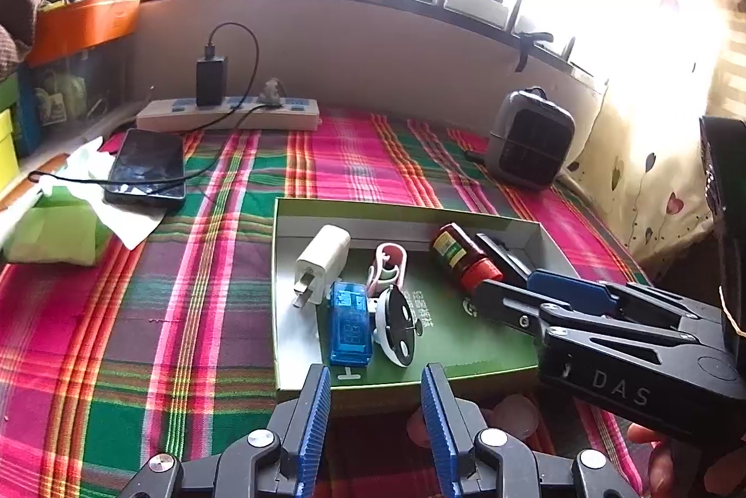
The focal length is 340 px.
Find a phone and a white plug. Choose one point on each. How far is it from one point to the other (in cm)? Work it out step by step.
Phone: pixel (150, 157), depth ≈ 26.1 cm
White plug: pixel (320, 264), depth ≈ 18.8 cm
Gap in the image plane ≈ 22.0 cm
Depth gap = 26.1 − 18.8 = 7.3 cm
Straight-line distance = √(gap in the image plane² + depth gap²) = √(22.0² + 7.3²) = 23.2 cm
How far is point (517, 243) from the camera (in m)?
0.30
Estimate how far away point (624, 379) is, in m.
0.08
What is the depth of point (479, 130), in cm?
57.8
